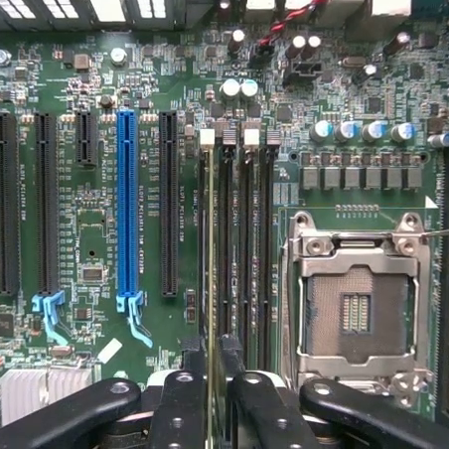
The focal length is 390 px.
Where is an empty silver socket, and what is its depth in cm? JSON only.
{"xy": [358, 301], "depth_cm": 19.8}
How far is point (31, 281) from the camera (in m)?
0.201
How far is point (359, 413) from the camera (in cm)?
8.7
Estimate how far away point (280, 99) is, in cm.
19.6
